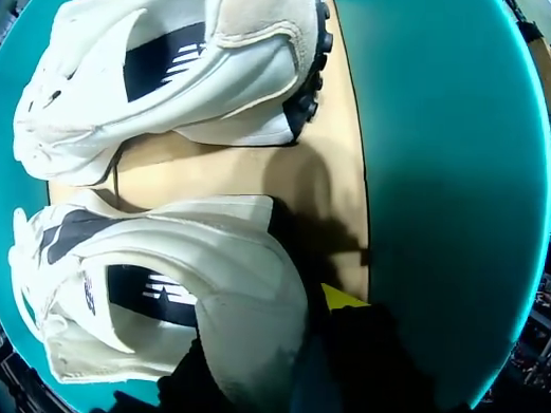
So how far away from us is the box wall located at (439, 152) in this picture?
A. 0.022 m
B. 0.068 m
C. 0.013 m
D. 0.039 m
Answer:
B
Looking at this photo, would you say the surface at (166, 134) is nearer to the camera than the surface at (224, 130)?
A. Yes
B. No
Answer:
B
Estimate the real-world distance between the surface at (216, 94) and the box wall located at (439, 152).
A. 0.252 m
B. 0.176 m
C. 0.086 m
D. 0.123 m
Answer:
C
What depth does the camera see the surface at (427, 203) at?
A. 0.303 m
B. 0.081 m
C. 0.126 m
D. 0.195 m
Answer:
B
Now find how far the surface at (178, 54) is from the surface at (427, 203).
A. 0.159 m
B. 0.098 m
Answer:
A
